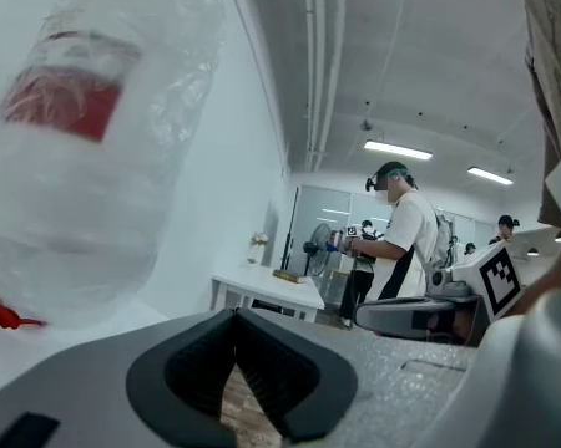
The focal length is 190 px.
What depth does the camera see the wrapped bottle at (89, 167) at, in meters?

0.103

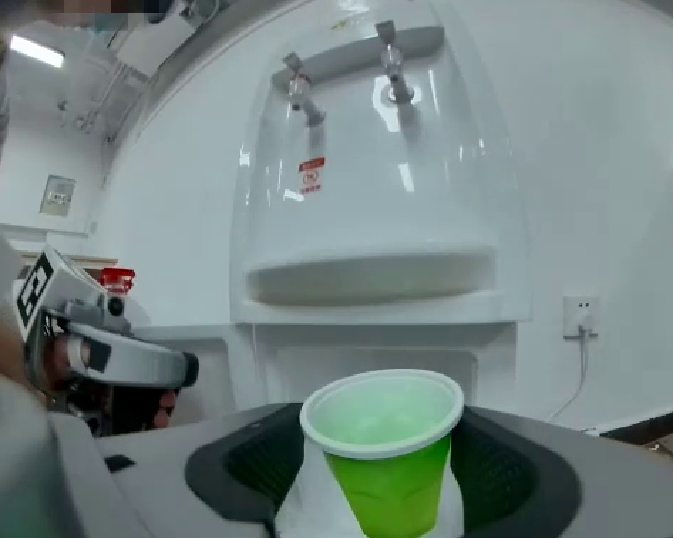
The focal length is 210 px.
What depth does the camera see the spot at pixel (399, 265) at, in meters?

0.140

